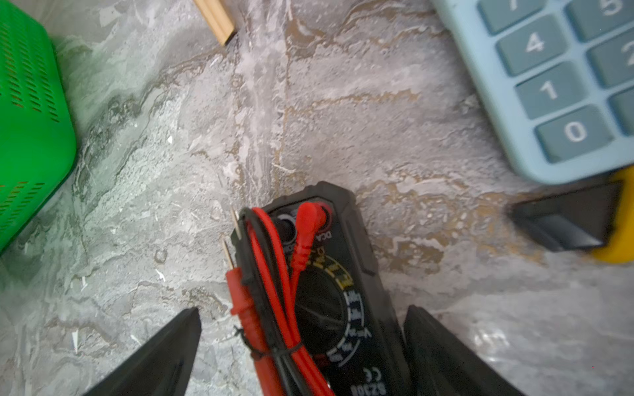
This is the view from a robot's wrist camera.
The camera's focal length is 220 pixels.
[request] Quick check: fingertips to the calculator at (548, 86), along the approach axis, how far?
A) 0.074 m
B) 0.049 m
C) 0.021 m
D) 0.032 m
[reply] D)
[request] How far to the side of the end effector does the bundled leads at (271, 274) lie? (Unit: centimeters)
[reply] Left by 1.4 cm
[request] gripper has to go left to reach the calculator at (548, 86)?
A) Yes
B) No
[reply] B)
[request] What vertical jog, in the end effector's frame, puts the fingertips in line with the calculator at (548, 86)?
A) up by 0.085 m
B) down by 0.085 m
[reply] A)
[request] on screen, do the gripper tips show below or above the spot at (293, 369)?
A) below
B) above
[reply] B)
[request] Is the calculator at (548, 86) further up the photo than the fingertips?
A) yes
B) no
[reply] A)
